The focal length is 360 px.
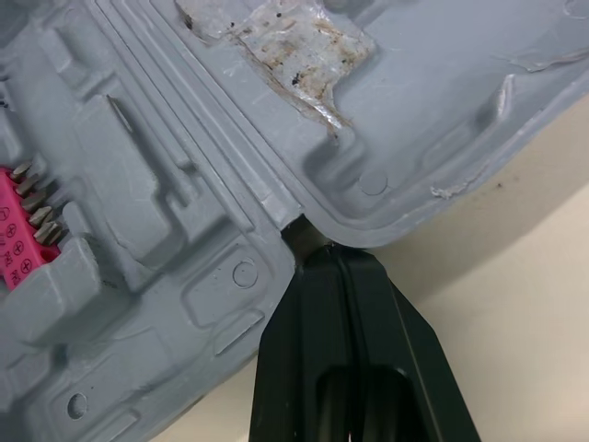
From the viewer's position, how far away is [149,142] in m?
0.116

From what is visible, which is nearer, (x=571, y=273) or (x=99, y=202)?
(x=571, y=273)

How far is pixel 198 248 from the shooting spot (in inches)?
4.25

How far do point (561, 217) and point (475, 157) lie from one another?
0.150 feet

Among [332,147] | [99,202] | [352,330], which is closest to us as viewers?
[352,330]

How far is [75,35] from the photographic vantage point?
144 millimetres

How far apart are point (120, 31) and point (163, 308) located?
0.096 metres

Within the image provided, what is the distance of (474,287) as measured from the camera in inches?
4.10

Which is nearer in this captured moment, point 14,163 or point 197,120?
point 197,120

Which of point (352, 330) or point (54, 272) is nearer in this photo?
point (352, 330)

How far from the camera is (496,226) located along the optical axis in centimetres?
10.5

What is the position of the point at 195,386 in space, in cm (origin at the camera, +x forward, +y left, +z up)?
(9.8, 2.8, -4.4)

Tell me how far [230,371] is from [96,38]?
0.132 meters

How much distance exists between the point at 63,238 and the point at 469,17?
5.74 inches

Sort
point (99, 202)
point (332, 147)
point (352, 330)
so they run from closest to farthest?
point (352, 330) → point (332, 147) → point (99, 202)

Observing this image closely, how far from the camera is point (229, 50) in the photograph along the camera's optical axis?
4.21 inches

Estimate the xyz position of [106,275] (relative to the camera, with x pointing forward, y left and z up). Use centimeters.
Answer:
(10.8, 5.7, -1.5)

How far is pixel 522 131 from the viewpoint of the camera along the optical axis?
0.072 metres

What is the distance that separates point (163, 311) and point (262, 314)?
3.6 centimetres

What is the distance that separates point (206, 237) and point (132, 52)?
2.72 inches

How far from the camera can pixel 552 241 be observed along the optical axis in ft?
0.330

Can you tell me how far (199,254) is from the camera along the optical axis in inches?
4.31

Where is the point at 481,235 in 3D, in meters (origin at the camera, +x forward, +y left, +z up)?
(0.105, -0.054, -0.003)
